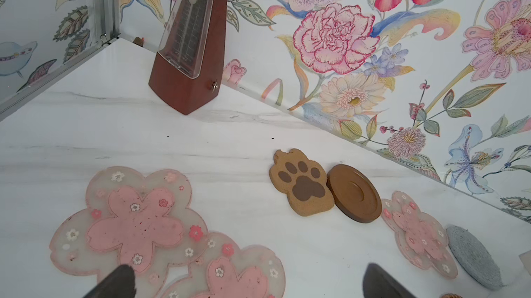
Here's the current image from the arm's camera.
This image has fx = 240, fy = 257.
Planning a pinch grasp: is the brown paw coaster @ x=298, y=175 narrower than the 6cm finger gap?
A) No
B) Yes
Answer:
A
Give an estimate of the distance between the brown disc @ x=354, y=191 and the metronome @ x=185, y=78.
A) 18.3cm
B) 9.6cm
C) 35.1cm
Answer:
C
The brown disc @ x=354, y=191 or the pink flower coaster @ x=138, y=227, farther from camera?
A) the pink flower coaster
B) the brown disc
Answer:
B
